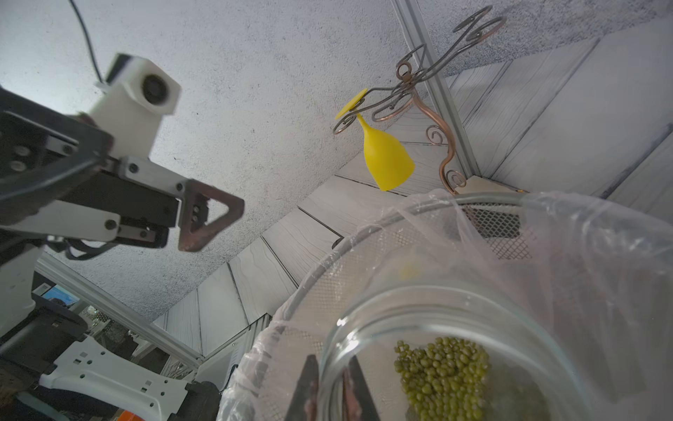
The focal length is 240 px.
Depth-wise, which is further back, pixel (554, 125) or pixel (233, 57)?
A. pixel (554, 125) B. pixel (233, 57)

B

Which is the closer of the two, pixel (230, 59) or pixel (513, 114)?
A. pixel (513, 114) B. pixel (230, 59)

A

Now determine: pixel (271, 32) or pixel (506, 40), which is farther from the camera?
A. pixel (506, 40) B. pixel (271, 32)

B

How far from the camera would you say pixel (128, 384) is?
A. 535 millimetres B. 367 millimetres C. 251 millimetres D. 781 millimetres

B

Not the pixel distance, the real one: how far is pixel (230, 59) from pixel (554, 125)?
A. 596 millimetres B. 1459 millimetres C. 932 millimetres

A

